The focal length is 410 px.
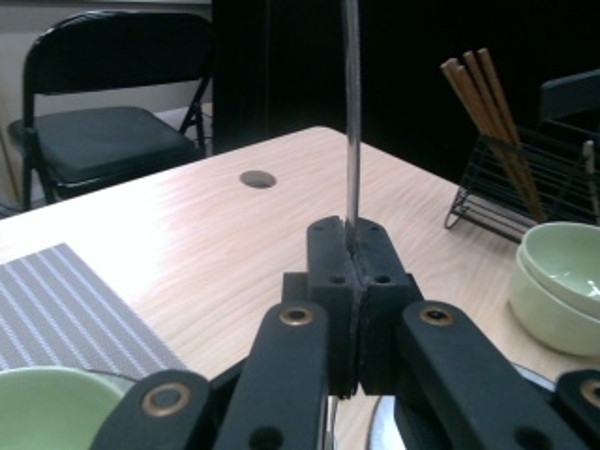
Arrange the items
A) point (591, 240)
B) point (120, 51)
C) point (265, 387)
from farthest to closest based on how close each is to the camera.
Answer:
1. point (120, 51)
2. point (591, 240)
3. point (265, 387)

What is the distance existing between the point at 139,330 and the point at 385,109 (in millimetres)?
1133

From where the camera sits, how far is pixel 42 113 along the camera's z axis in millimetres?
1352

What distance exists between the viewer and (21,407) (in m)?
0.206

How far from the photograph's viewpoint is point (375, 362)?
0.227 feet

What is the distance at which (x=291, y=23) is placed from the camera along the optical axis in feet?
4.731

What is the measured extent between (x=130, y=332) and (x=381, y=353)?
0.974 ft

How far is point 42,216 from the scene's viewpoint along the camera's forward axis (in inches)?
16.50

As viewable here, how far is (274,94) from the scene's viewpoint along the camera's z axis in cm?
163.8

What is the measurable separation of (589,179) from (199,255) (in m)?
0.397

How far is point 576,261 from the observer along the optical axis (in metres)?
0.398

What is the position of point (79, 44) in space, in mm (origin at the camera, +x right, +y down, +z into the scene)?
(-417, -343, 769)

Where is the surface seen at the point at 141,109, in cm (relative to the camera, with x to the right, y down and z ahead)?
(-49.1, -35.8, 126.3)

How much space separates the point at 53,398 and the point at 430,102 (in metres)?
1.166

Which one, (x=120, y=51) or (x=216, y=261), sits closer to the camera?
(x=216, y=261)

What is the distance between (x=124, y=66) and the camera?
88.0cm

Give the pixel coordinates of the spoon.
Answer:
(351, 111)

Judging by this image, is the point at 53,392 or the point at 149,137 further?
the point at 149,137
